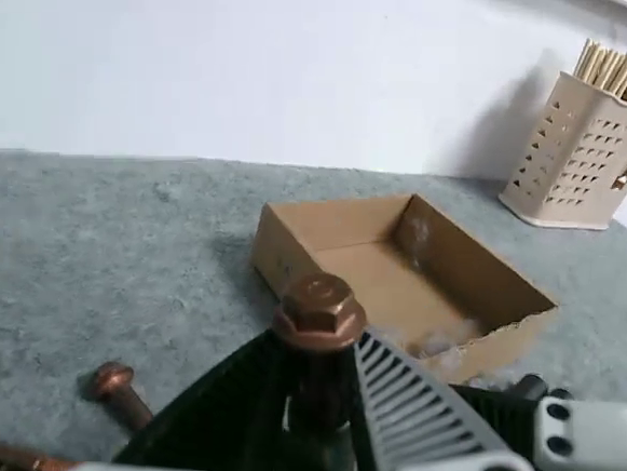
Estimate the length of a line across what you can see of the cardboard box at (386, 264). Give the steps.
Real span: about 21.8 cm
Edge pixels: (267, 203), (532, 339)
Span in the image = sqrt((532 - 267)^2 + (339 - 203)^2) = 298 px
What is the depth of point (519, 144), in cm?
70.2
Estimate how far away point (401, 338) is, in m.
0.356
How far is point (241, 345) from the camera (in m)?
0.310
